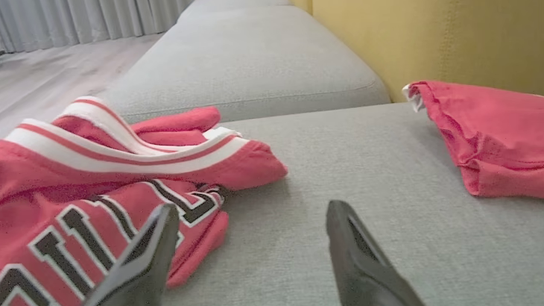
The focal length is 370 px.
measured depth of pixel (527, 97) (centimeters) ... 34.9
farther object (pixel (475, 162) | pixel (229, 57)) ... pixel (229, 57)
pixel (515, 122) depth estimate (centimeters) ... 30.1
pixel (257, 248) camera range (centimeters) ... 25.4
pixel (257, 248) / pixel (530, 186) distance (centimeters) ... 19.7
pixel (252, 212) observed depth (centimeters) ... 28.8
